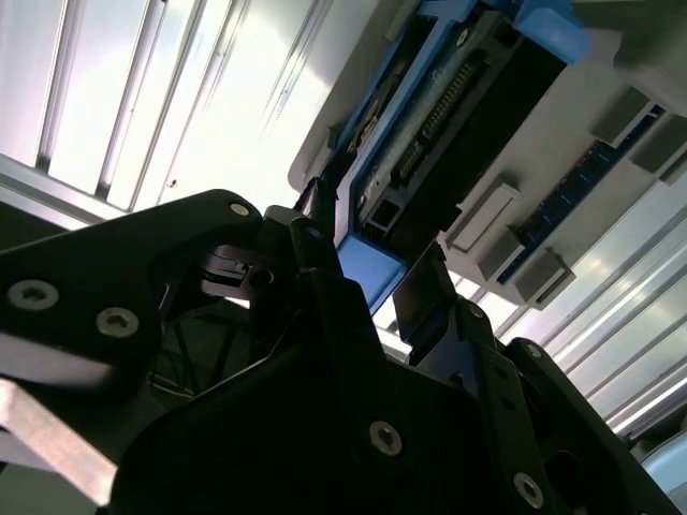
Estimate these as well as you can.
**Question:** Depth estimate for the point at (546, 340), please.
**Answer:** 357mm.

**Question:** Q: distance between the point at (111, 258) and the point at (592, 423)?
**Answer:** 105mm.

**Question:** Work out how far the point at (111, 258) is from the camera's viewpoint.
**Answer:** 74mm.

